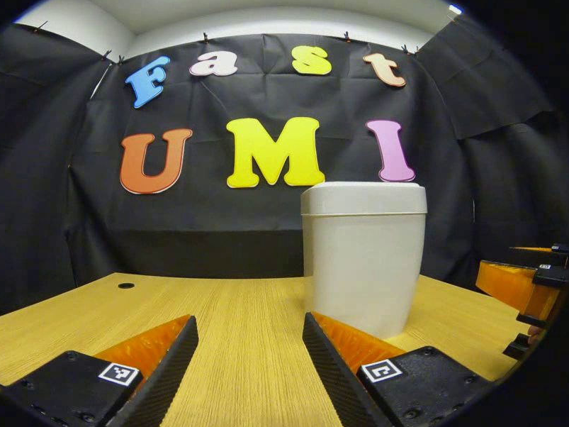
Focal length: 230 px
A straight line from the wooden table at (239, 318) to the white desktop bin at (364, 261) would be 279 millimetres long.
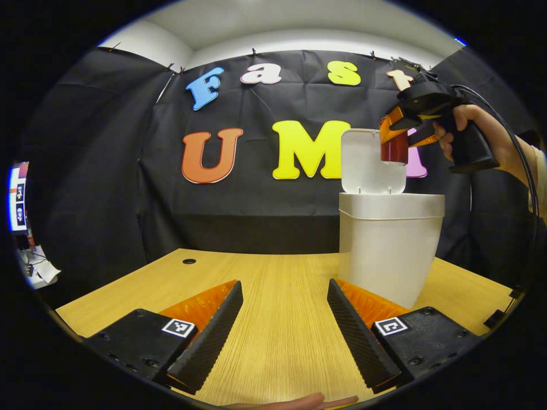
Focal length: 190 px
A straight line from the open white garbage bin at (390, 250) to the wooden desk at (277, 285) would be 317 millimetres long.
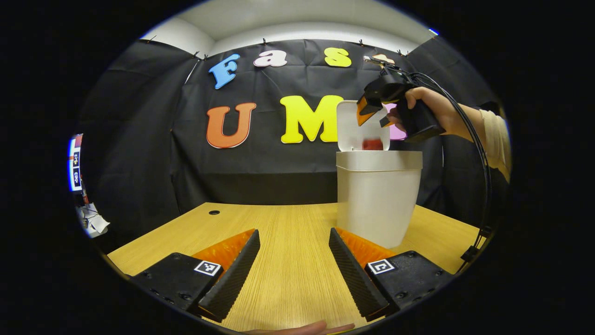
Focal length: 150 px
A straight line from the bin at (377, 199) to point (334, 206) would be 408 millimetres long.
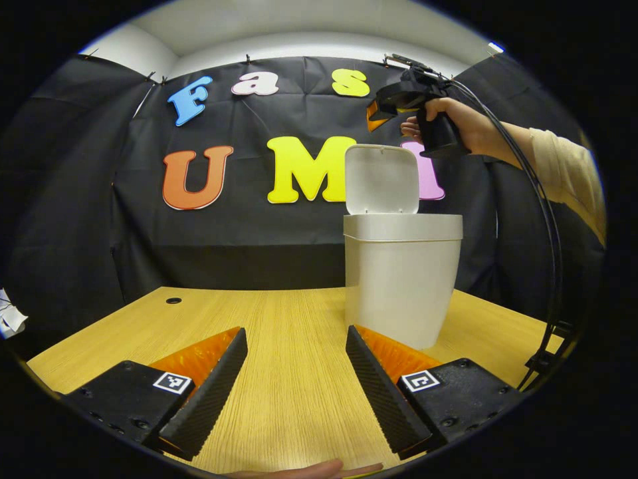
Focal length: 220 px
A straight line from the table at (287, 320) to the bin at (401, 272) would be 314 millimetres long.
